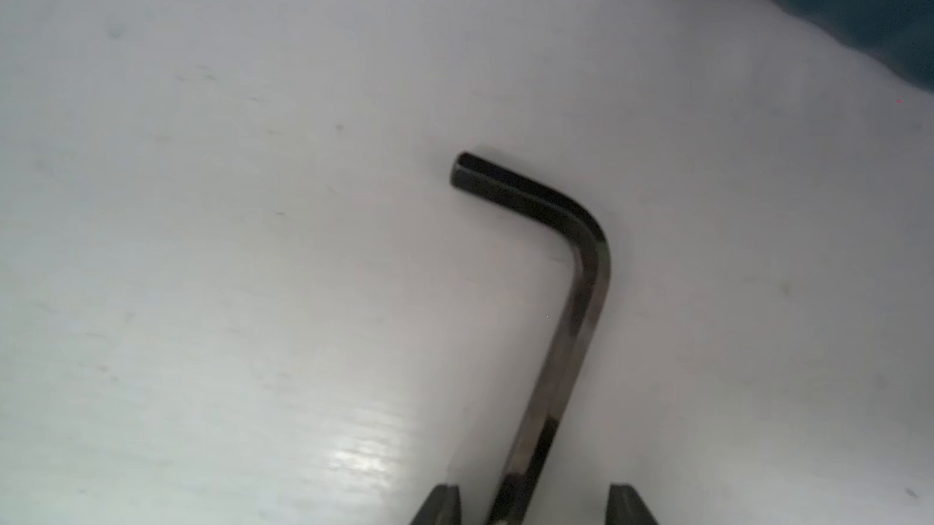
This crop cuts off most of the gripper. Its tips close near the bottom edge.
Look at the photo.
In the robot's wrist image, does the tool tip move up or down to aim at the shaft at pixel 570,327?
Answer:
Up
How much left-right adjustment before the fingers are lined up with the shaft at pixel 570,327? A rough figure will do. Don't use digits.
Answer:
One centimetre to the right
